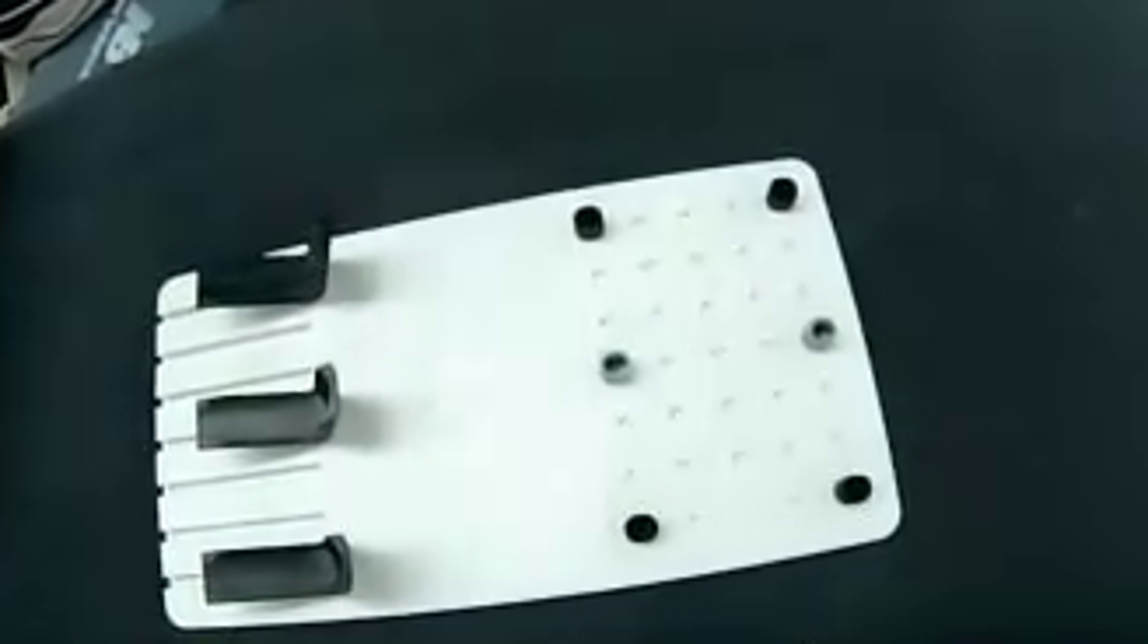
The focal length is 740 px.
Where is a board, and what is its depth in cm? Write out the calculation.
Pixel: (498, 358)
Opposite edges: (475, 209), (540, 599)
Apparent size = sqrt((540 - 475)**2 + (599 - 209)**2) = 395 px
Physical size ~ 15.9 cm
Distance = focal length * physical size / apparent size = 740 * 15.9 / 395 = 29.8 cm
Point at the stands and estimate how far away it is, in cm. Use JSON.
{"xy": [274, 407], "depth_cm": 27.1}
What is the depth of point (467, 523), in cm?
27.3
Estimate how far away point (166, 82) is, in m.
0.367
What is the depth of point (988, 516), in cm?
24.8
